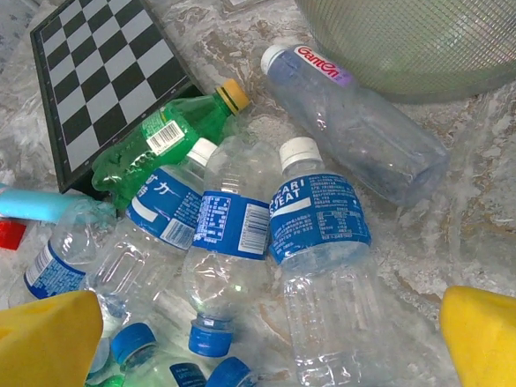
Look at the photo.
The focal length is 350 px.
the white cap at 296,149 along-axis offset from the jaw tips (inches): 6.6
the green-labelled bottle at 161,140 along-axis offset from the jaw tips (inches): 8.5
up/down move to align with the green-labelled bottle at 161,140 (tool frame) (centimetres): down: 2.8
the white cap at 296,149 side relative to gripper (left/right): right
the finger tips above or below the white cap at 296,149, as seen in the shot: below
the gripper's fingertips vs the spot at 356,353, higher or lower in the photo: higher
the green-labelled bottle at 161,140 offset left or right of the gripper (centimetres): left: 9.3
